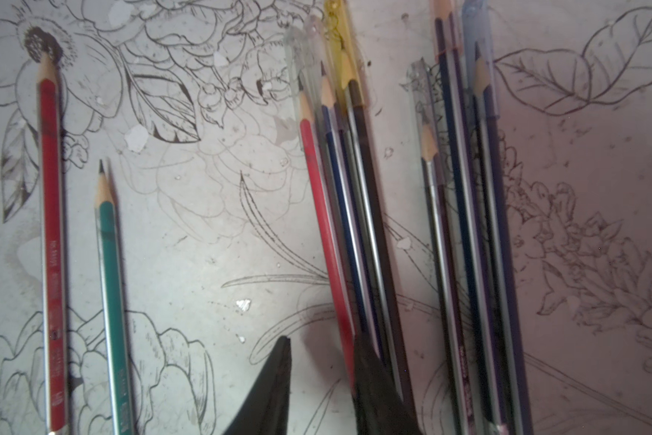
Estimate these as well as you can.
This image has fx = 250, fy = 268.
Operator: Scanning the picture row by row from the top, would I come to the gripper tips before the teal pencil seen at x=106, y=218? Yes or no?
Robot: no
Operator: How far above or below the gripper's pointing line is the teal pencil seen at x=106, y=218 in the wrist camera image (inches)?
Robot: up 1.3
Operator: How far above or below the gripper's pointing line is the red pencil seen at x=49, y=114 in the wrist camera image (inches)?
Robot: up 2.8
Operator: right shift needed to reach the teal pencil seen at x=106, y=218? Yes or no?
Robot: no
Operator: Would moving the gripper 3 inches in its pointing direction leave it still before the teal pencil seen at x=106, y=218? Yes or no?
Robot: no
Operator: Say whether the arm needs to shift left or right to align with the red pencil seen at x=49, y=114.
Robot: left
